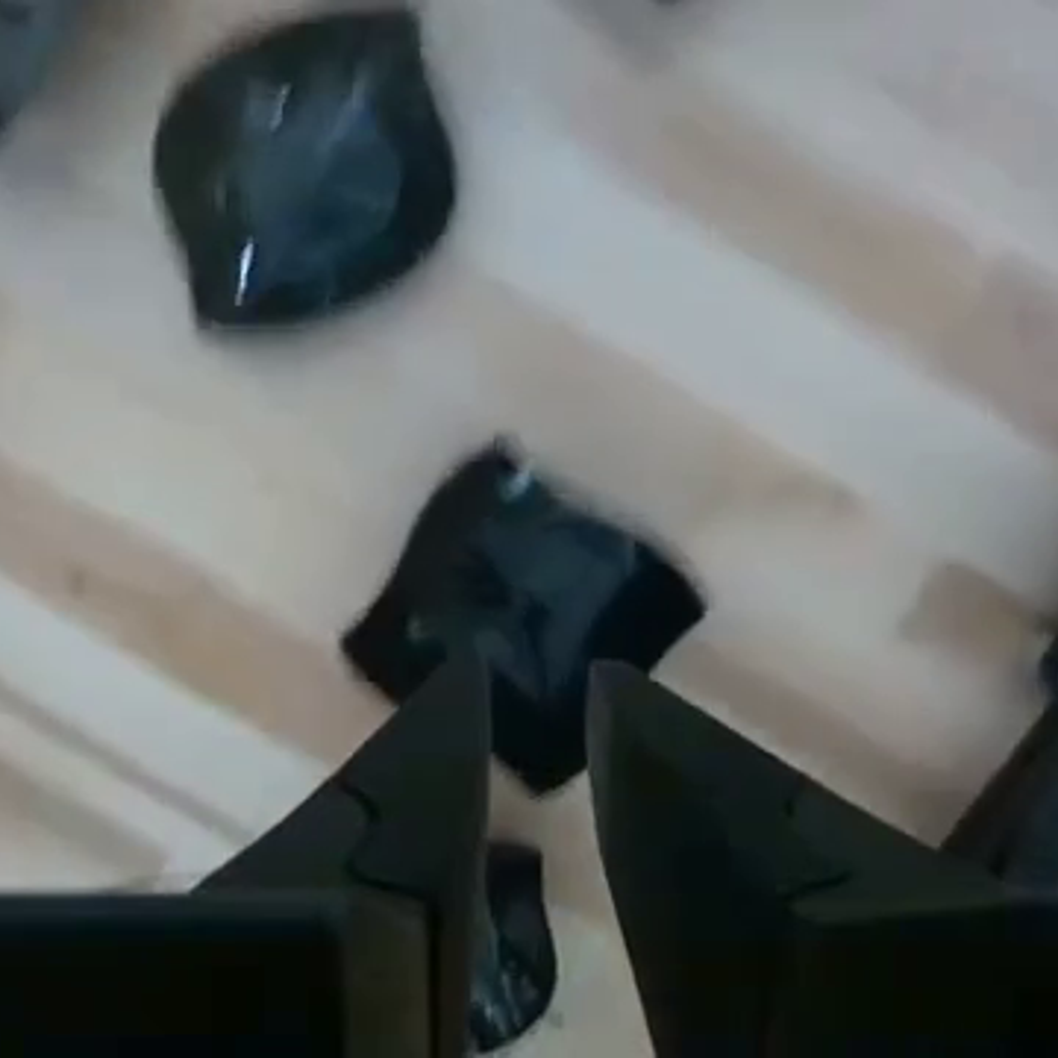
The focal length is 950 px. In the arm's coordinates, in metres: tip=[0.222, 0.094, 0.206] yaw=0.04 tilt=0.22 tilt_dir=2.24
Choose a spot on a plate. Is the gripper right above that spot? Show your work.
Plate: at (521, 603)
Spot straight below the gripper: (565, 474)
Error right in the picture ≈ -0.014 m
Error up in the picture ≈ -0.038 m
Picture right, in the arm's axes = (cos(yaw), sin(yaw)) = (cos(0.04), sin(0.04)) = (0.999, 0.040)
Picture up, in the arm's axes = (-sin(yaw), cos(yaw)) = (-0.040, 0.999)
Move = error right · picture right + error up · picture up = -0.014 · (0.999, 0.040) + (-0.038) · (-0.040, 0.999) = (-0.012, -0.039) m
New position = tip + move = (0.222, 0.094) + (-0.012, -0.039) = (0.210, 0.055) m
Distance to move = √((-0.012)² + (-0.039)²) = 0.041 m
Lined up (within 0.02 m)? 0.041 ≥ 0.02, so no
